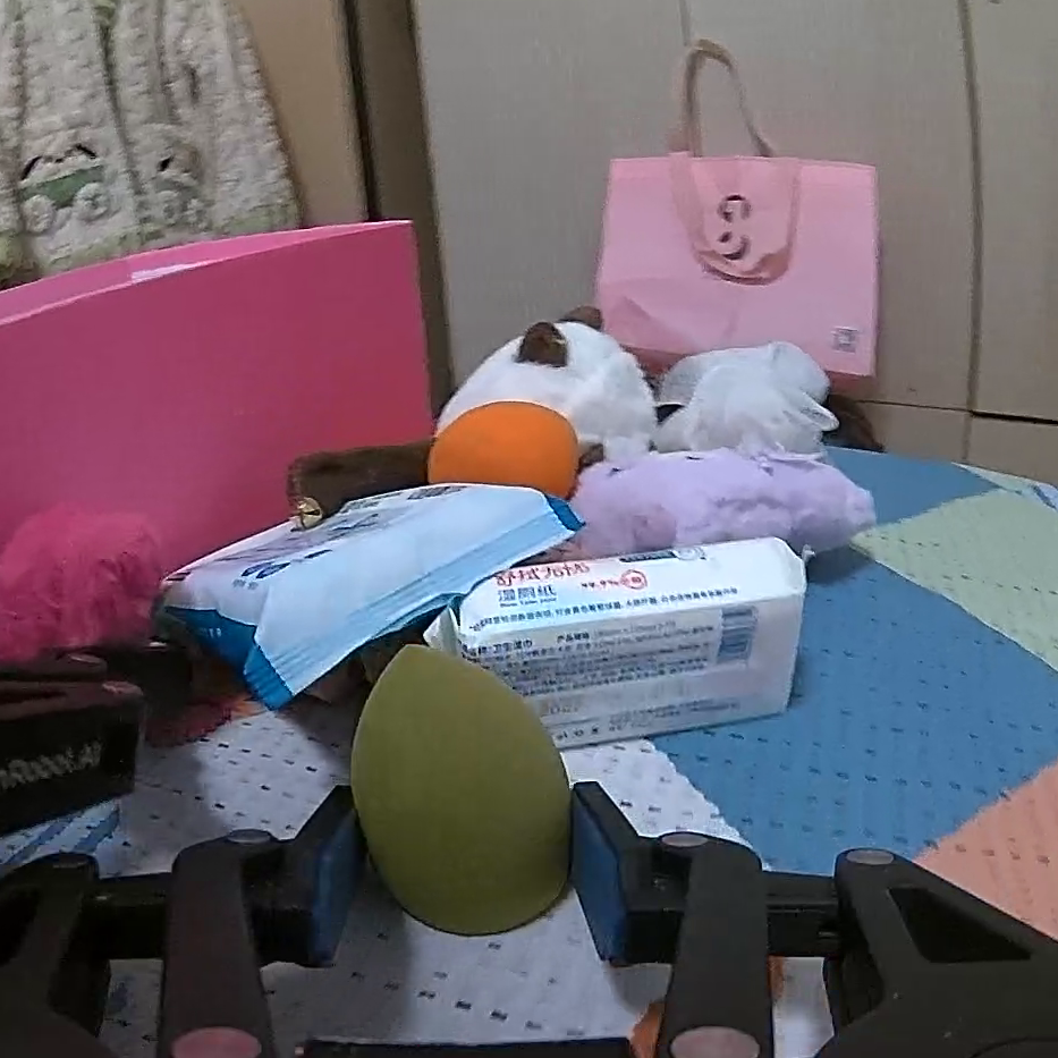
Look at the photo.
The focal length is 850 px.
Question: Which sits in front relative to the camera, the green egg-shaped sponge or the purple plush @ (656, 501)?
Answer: The green egg-shaped sponge, I think.

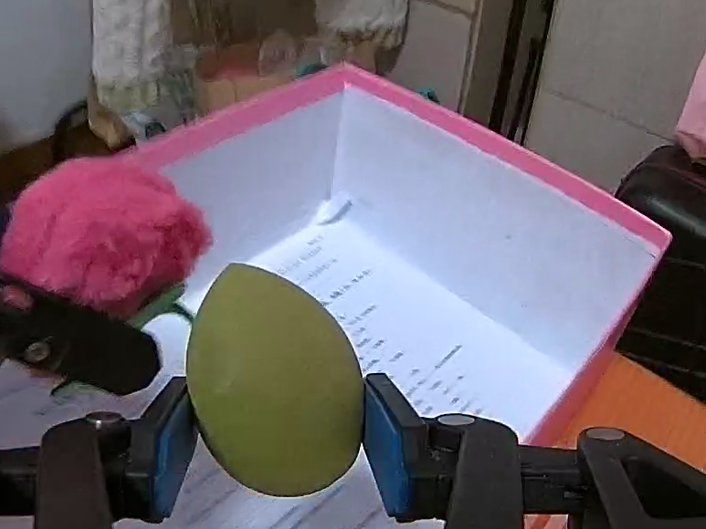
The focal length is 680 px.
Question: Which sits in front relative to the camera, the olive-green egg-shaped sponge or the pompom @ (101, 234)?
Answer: The olive-green egg-shaped sponge, I think.

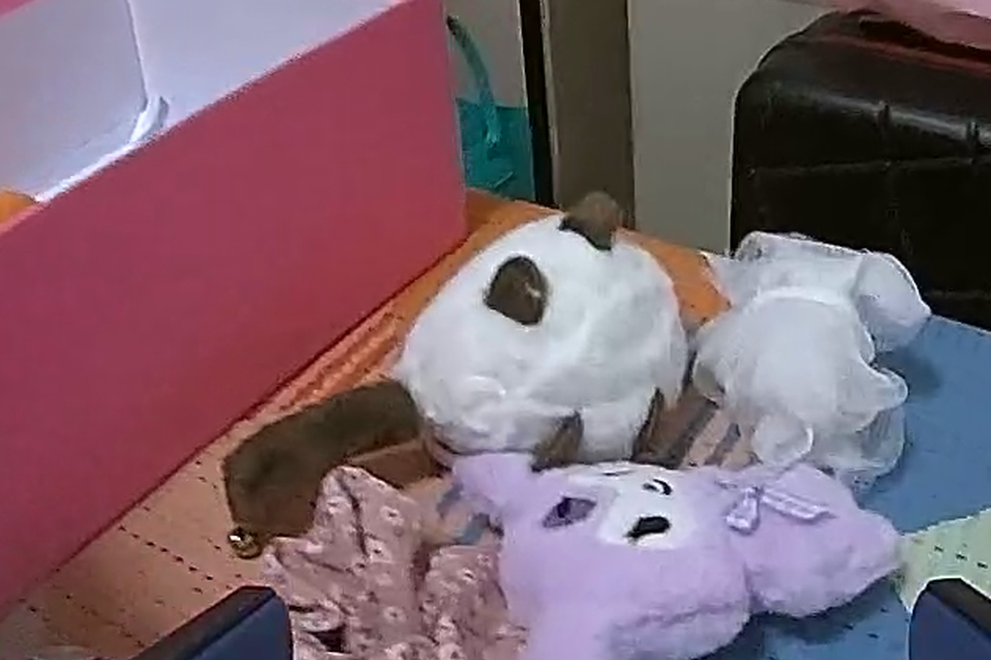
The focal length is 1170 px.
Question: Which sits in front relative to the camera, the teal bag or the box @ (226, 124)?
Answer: The box, I think.

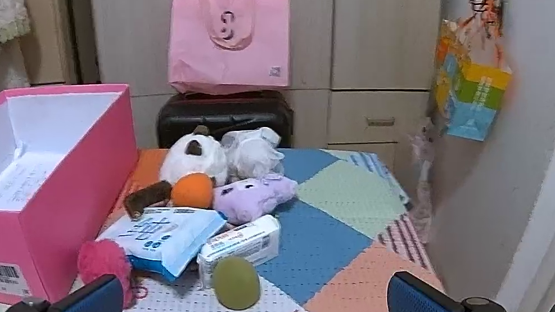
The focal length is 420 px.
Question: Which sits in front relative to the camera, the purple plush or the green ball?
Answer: The green ball, I think.

